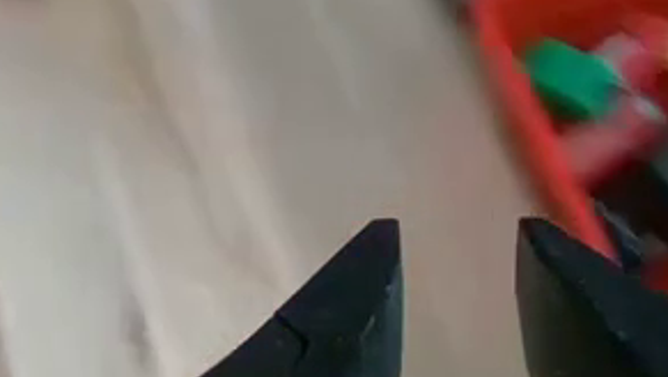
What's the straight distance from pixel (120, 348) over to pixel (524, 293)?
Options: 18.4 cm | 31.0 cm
18.4 cm
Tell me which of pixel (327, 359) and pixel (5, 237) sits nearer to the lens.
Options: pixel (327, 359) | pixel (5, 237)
pixel (327, 359)
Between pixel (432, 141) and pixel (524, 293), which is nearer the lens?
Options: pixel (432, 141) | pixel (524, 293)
pixel (524, 293)
